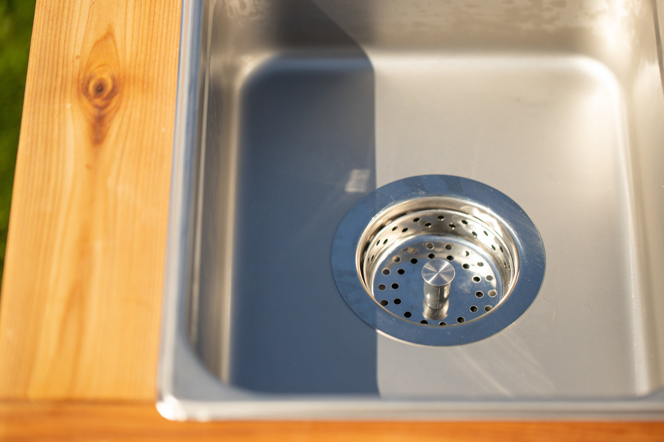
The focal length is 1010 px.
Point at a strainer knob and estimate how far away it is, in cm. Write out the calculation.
Pixel: (437, 282)
Opposite edges: (435, 309), (439, 258)
Size in the image = sqrt((439 - 435)**2 + (309 - 258)**2) = 51 px
True size ~ 2.7 cm
Distance = focal length * true size / size in the image = 1010 * 2.7 / 51 = 53.5 cm
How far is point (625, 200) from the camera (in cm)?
54.2
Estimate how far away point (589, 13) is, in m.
0.56
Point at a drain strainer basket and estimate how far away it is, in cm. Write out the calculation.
Pixel: (437, 260)
Opposite edges: (332, 257), (543, 265)
Size in the image = sqrt((543 - 332)**2 + (265 - 257)**2) = 211 px
True size ~ 11.5 cm
Distance = focal length * true size / size in the image = 1010 * 11.5 / 211 = 55.0 cm
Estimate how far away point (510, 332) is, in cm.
50.3
